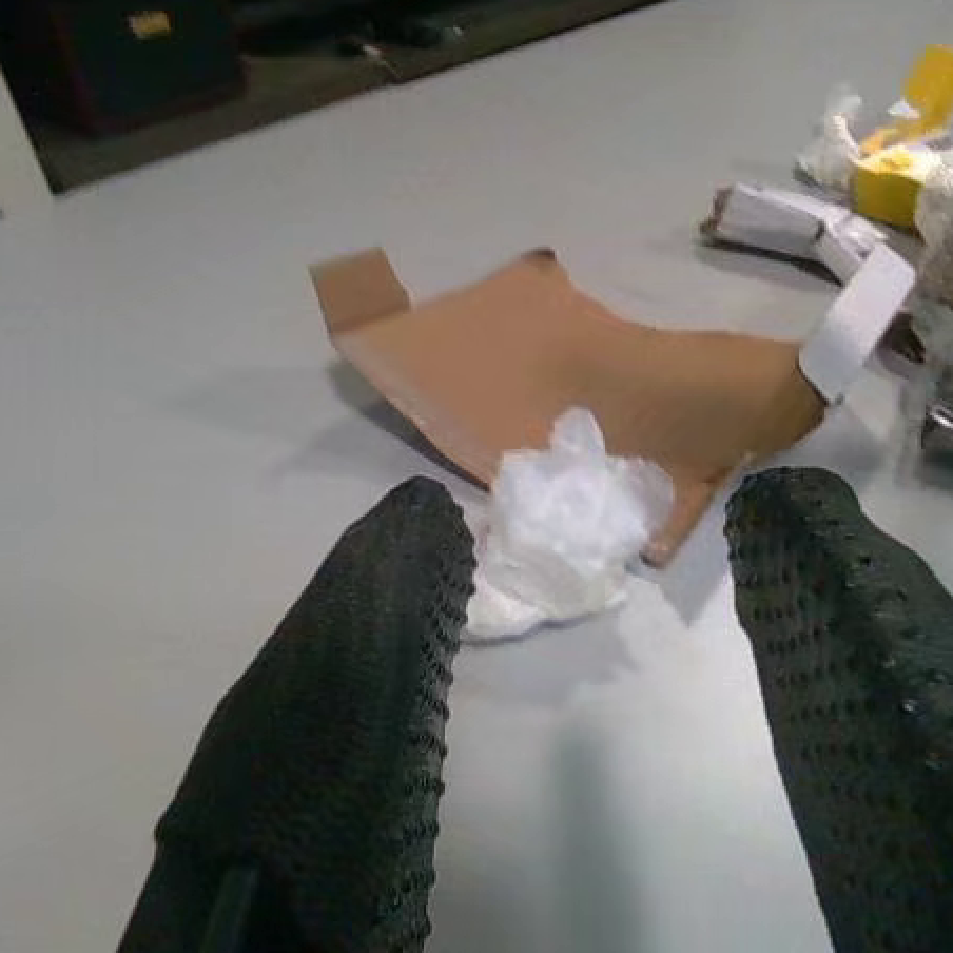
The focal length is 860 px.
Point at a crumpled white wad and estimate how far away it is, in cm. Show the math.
Location: (563, 523)
Opposite edges: (517, 637), (603, 440)
Size in pixels = sqrt((603 - 517)^2 + (637 - 440)^2) = 215 px
Physical size ≈ 6.6 cm
Distance from the camera = focal length * physical size / size in pixels = 860 * 6.6 / 215 = 26.4 cm
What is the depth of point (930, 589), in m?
0.070
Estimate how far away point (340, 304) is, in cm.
33.5
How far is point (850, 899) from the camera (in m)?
0.068
